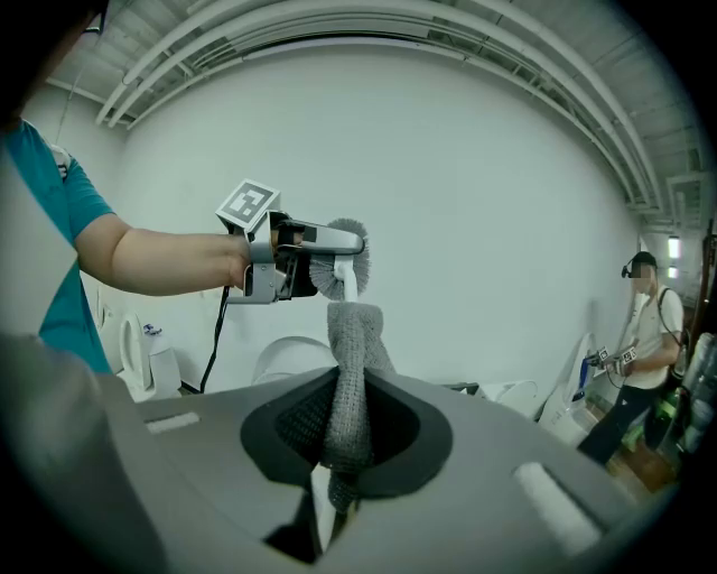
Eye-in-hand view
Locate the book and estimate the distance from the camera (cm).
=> No book in view, so I can't say.
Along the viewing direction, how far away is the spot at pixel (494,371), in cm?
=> 70.4 centimeters
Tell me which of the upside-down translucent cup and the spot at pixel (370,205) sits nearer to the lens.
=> No upside-down translucent cup in view, so I can't say.
